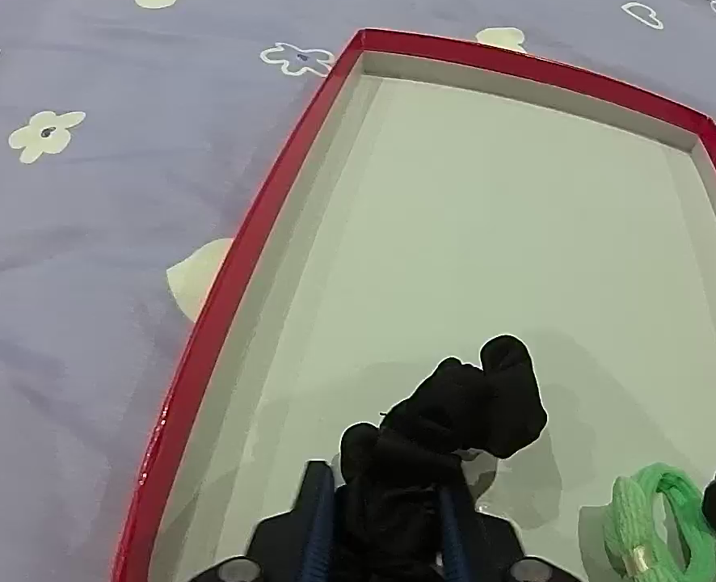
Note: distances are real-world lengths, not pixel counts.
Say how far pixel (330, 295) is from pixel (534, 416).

Best guess: 8.1 centimetres.

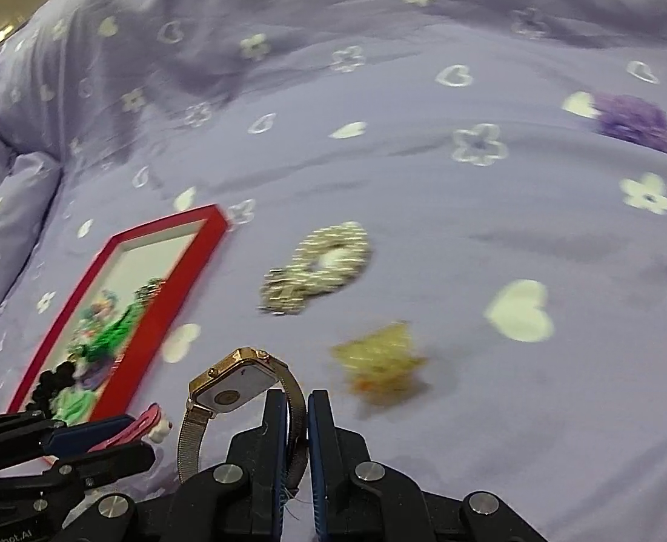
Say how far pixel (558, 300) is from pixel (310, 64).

Best guess: 43.1 centimetres.

